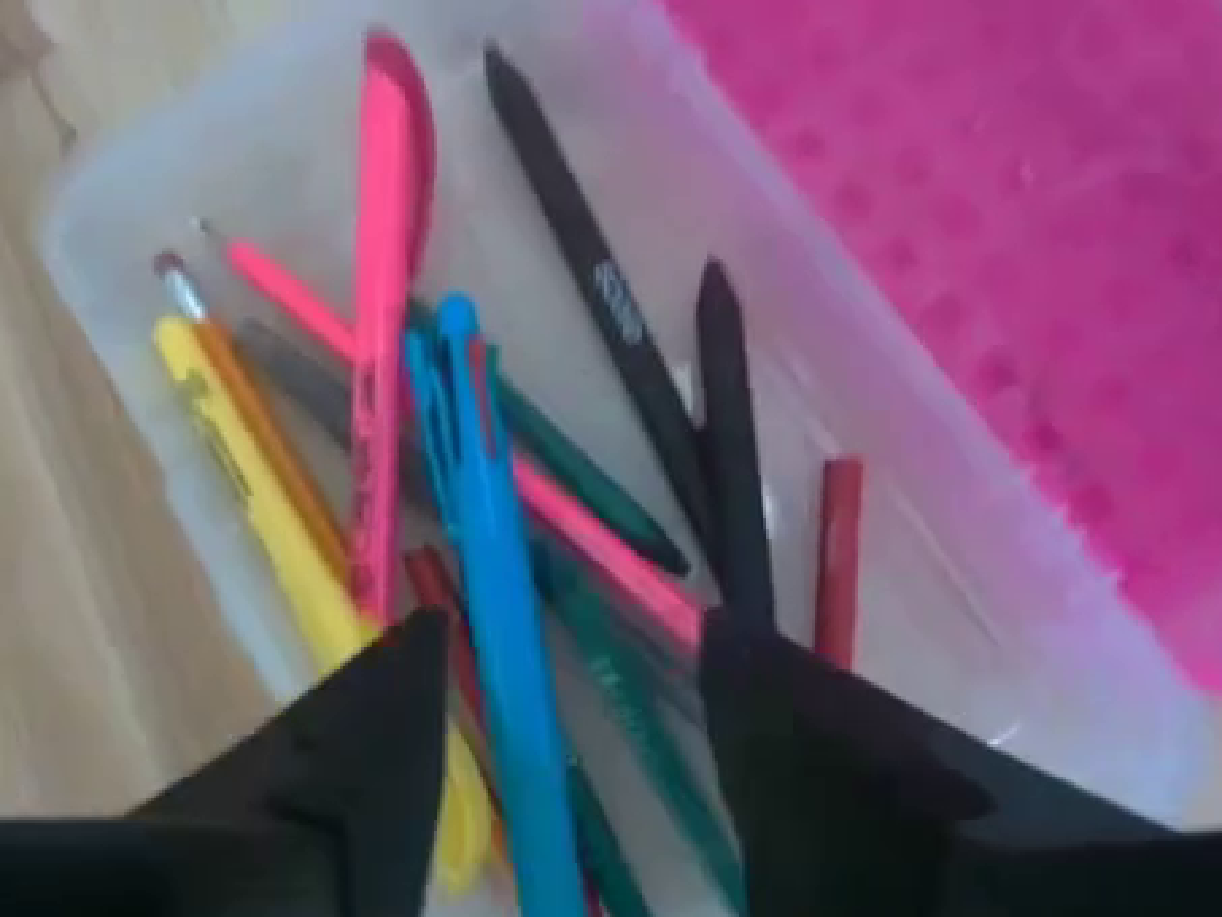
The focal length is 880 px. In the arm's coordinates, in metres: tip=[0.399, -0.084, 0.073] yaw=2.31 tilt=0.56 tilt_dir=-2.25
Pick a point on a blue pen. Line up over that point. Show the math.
Blue pen: at (492, 581)
Going straight down, the gripper lands at: (578, 649)
Gap right in the image ≈ -0.017 m
Gap up in the image ≈ 0.013 m
Image right, in the arm's axes = (cos(yaw), sin(yaw)) = (cos(2.31), sin(2.31)) = (-0.674, 0.739)
Image up, in the arm's axes = (-sin(yaw), cos(yaw)) = (-0.739, -0.674)
Move = gap right × image right + gap up × image up = -0.017 × (-0.674, 0.739) + 0.013 × (-0.739, -0.674) = (0.002, -0.021) m
New position = tip + move = (0.399, -0.084) + (0.002, -0.021) = (0.401, -0.105) m
Length of the move = √(0.002² + (-0.021)²) = 0.021 m
Lined up before the move (within 0.02 m)? 0.021 ≥ 0.02, so no
